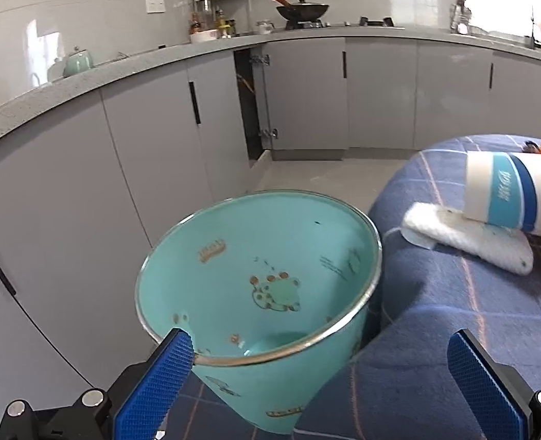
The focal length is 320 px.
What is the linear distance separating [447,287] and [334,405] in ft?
0.374

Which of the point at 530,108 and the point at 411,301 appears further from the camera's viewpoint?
the point at 530,108

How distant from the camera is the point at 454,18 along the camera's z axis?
1.558 metres

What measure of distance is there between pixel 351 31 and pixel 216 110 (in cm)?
85.8

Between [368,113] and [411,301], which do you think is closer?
[411,301]

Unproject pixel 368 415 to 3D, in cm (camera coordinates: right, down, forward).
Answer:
(5.8, 12.2, 16.5)

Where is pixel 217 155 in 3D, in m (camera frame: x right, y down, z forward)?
(-0.206, -0.247, 1.192)

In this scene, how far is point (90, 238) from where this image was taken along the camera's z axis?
61.1cm

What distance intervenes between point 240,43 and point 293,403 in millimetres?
1370

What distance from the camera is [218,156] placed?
1.202m

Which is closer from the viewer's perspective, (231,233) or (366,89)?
(231,233)

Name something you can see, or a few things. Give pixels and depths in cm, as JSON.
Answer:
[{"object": "white napkin", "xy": [468, 240], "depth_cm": 19.1}, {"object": "white paper cup", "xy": [519, 199], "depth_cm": 16.0}, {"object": "teal bin", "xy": [262, 297], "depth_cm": 42.5}]

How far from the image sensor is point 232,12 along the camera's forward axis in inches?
76.93

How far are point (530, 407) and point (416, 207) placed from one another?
18.6 centimetres

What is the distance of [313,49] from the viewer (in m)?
1.508

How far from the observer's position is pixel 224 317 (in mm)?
397

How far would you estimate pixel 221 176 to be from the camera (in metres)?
1.237

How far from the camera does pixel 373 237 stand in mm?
257
